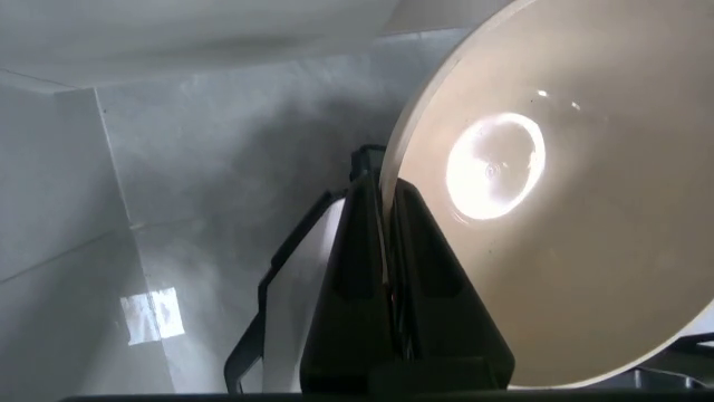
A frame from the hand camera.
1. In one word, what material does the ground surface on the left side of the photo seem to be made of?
Tile
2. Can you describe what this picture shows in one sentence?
Seen from a gripper's camera, two dark fingers meet at the edge of a glossy, round, cream-coloured dish, with a grey floor and light reflections in view.
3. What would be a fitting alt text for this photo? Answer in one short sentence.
A dark gripper holds the rim of a shiny cream-coloured dish above a grey floor.
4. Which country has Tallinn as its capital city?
Estonia
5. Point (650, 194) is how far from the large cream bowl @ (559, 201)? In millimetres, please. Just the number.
33
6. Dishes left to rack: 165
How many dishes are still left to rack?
165 dishes
